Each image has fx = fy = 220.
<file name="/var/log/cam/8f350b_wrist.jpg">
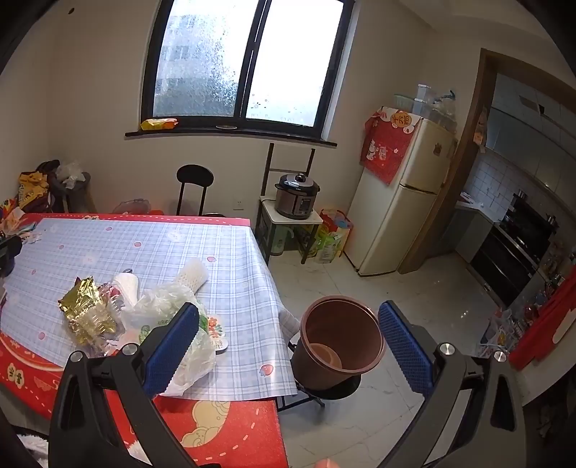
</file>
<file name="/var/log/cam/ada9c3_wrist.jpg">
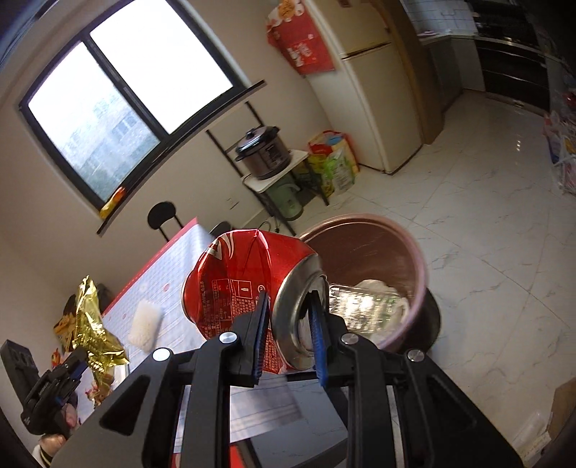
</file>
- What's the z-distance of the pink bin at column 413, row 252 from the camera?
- From where the picture was taken, the pink bin at column 413, row 252 is about 29 cm away.
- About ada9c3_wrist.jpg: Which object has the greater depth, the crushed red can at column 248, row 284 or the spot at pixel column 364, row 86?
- Between the crushed red can at column 248, row 284 and the spot at pixel column 364, row 86, the more distant from the lens is the spot at pixel column 364, row 86.
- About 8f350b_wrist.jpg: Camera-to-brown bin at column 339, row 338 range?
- The image puts the brown bin at column 339, row 338 at a depth of 70 cm.
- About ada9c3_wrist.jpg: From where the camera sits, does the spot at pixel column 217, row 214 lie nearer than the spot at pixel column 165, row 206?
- no
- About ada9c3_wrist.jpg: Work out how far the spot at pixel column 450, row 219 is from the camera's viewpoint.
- The depth of the spot at pixel column 450, row 219 is 96 cm.
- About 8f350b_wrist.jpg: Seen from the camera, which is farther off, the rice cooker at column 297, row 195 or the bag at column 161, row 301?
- Of the rice cooker at column 297, row 195 and the bag at column 161, row 301, the more remote from the camera is the rice cooker.
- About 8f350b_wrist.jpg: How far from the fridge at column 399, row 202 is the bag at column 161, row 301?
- From the bag at column 161, row 301 to the fridge at column 399, row 202 it is 152 cm.
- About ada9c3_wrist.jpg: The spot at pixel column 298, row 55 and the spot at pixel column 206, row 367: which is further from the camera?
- Out of the spot at pixel column 298, row 55 and the spot at pixel column 206, row 367, the one further from the camera is the spot at pixel column 298, row 55.
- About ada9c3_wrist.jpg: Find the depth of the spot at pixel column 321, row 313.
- The distance from the camera to the spot at pixel column 321, row 313 comes out to 9 cm.
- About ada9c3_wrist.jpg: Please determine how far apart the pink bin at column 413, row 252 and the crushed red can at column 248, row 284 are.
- The pink bin at column 413, row 252 and the crushed red can at column 248, row 284 sit about 26 cm from each other.
